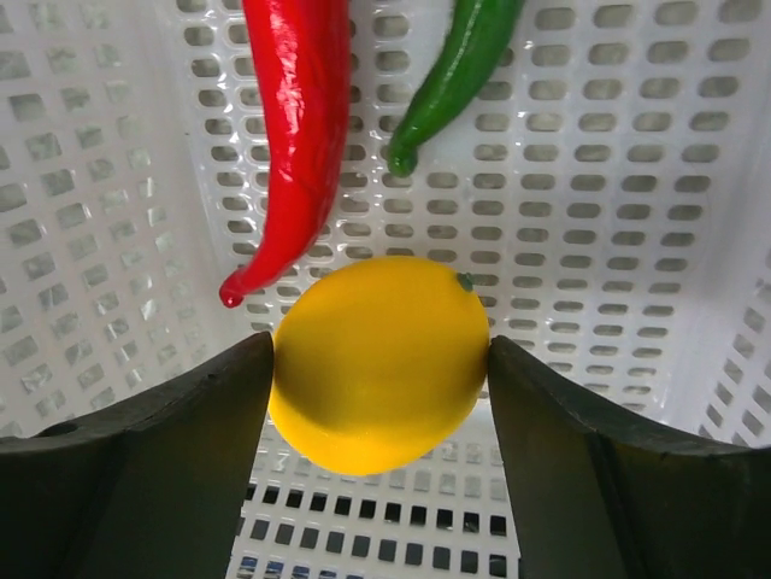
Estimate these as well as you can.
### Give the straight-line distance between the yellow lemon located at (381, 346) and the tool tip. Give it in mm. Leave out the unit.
20

